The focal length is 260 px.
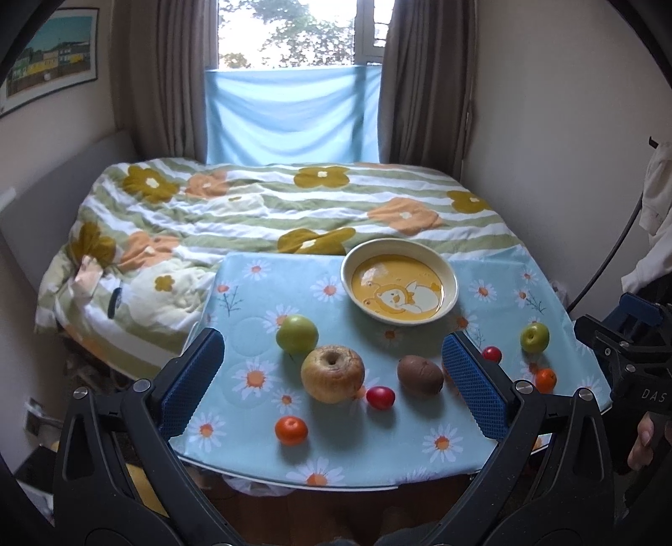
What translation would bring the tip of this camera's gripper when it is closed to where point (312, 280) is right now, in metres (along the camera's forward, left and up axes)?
(0.323, 0.039, -0.007)

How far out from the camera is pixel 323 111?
4.733 feet

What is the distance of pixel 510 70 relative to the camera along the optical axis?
0.806 metres

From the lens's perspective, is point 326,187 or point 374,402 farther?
point 326,187

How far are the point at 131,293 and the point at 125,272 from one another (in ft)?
0.525

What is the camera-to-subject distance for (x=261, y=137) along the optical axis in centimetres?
149.4

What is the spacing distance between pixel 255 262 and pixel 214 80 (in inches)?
56.92

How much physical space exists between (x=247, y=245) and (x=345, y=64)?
1.298 m

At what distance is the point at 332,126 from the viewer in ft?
4.951

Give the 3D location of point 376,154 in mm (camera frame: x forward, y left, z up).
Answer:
(1628, -279, 685)

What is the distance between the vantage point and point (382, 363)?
32.9 cm

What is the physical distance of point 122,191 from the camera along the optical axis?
2.805ft

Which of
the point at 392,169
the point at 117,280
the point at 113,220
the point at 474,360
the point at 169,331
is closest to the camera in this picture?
the point at 474,360

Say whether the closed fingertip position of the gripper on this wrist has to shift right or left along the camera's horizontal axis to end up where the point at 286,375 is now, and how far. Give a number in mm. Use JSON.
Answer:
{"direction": "left", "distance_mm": 63}

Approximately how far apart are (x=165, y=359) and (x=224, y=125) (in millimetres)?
1432

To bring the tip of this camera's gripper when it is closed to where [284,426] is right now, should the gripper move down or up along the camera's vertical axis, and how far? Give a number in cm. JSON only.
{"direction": "down", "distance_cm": 15.0}

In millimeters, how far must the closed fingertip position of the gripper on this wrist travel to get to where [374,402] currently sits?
201

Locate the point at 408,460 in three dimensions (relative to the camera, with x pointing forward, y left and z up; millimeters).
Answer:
(219, -84, -234)

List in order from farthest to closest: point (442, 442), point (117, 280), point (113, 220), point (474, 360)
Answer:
1. point (113, 220)
2. point (117, 280)
3. point (442, 442)
4. point (474, 360)

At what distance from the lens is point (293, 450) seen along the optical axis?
232 mm

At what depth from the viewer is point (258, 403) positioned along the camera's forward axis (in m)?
0.276

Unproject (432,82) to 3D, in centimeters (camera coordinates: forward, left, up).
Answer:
(118.6, -57.6, 101.7)

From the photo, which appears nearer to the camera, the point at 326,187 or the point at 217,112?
the point at 326,187

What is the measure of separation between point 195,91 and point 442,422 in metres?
1.767

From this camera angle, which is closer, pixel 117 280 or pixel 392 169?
pixel 117 280

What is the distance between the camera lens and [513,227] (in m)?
1.055

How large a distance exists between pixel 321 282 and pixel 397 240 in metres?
0.170
